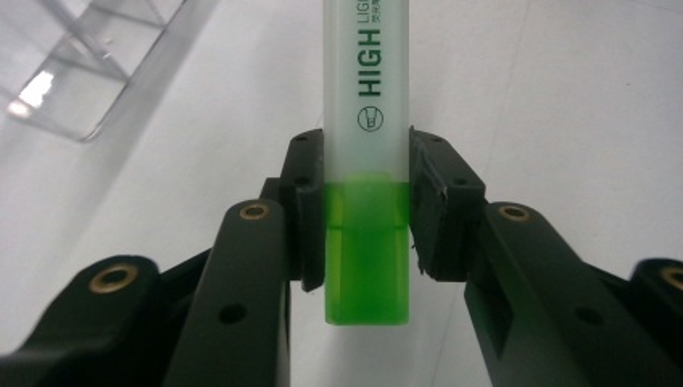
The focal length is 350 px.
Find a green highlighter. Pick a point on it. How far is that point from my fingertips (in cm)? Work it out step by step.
Where the fingertips would meet: pixel (357, 178), depth ≈ 10.8 cm
Green highlighter: pixel (366, 162), depth ≈ 8.8 cm
Forward = object depth − fingertip depth = 8.8 − 10.8 = -2.0 cm
Right of the fingertips ≈ 0.2 cm
Down from the fingertips ≈ -0.3 cm
Distance = √(forward² + right² + down²) = √((-2.0)² + 0.2² + (-0.3)²) = 2.0 cm
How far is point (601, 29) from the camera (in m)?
0.21
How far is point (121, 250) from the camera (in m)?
0.17
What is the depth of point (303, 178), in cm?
8.4
